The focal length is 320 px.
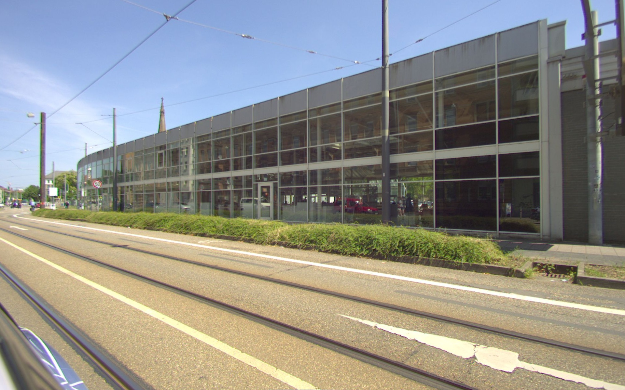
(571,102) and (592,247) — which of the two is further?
(571,102)

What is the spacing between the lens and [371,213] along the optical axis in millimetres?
33799

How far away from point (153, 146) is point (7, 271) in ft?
75.5

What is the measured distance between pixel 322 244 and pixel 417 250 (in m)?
2.91

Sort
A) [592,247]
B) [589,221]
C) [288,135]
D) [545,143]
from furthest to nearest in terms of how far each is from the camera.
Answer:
[288,135] > [545,143] > [589,221] > [592,247]

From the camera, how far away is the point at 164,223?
1673 cm

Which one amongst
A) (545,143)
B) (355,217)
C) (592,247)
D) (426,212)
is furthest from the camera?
(426,212)

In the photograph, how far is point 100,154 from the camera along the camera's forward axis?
37.0 m

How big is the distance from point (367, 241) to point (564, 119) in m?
7.45

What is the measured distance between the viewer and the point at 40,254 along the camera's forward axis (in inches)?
369

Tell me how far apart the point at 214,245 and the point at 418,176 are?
3443cm

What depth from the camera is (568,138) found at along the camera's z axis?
10.1 metres

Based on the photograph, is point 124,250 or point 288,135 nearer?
point 124,250

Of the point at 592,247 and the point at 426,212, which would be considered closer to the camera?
the point at 592,247

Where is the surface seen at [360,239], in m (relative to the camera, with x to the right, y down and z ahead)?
(1.48, 1.23, 9.01)

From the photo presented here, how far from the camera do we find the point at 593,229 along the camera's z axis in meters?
9.68

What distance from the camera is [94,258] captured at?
8.69 m

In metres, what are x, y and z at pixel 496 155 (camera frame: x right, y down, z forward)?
(6.62, -1.31, 11.39)

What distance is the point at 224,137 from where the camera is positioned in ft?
76.9

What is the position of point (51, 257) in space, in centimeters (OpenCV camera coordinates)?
(-694, 168, 879)

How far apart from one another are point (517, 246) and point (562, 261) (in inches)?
90.3

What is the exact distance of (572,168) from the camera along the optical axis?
10059mm

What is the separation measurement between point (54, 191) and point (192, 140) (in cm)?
4062
